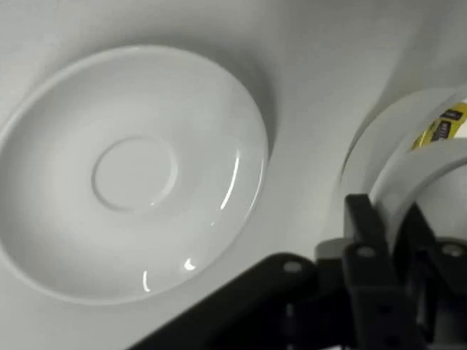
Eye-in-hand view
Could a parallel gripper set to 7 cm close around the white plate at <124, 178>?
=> No
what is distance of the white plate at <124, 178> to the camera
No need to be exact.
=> The depth is 23 cm.
